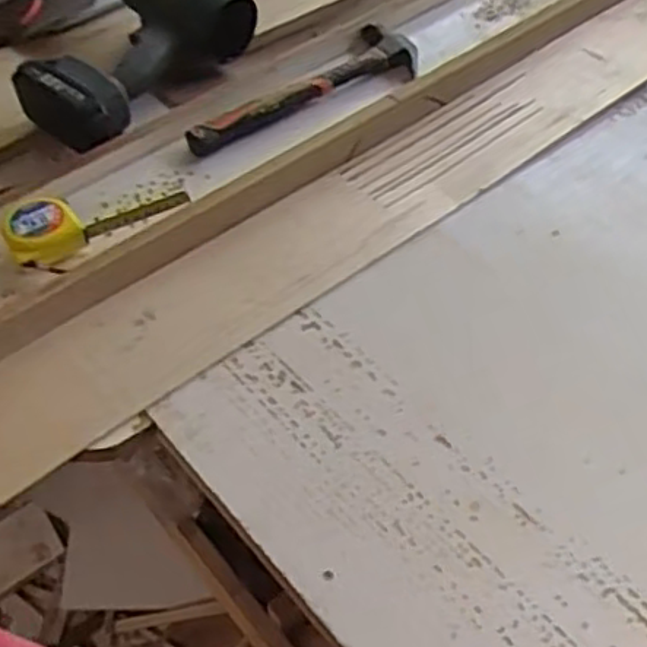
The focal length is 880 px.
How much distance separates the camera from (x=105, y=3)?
3.263 feet

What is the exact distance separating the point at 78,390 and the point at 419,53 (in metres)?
0.536

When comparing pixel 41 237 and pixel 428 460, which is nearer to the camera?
pixel 428 460

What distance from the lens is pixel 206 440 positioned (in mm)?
683

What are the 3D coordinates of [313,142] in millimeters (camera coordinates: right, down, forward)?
(-10, -181, 874)

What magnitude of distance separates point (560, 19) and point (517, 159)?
0.252 metres

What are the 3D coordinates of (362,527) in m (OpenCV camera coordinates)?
(0.028, 0.145, 0.627)

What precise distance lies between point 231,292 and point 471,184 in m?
0.260

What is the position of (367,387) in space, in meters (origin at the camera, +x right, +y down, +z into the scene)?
(0.035, 0.052, 0.709)

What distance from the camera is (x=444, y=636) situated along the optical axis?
0.576m

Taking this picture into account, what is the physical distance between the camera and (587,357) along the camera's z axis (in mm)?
700

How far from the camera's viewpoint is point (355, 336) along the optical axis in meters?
0.740

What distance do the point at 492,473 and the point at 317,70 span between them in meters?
0.508

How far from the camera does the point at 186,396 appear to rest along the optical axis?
2.328 ft

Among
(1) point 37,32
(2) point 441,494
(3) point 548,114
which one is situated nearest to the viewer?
(2) point 441,494

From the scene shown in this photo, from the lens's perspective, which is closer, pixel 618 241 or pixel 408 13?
pixel 618 241

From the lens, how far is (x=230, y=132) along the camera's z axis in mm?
877

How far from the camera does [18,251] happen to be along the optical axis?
759 millimetres

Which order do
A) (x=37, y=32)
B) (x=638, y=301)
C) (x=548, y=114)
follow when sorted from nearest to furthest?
(x=638, y=301)
(x=548, y=114)
(x=37, y=32)

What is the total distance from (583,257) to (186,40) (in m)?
0.494

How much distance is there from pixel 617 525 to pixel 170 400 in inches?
13.69

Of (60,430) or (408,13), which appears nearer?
(60,430)

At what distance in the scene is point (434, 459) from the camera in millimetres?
659
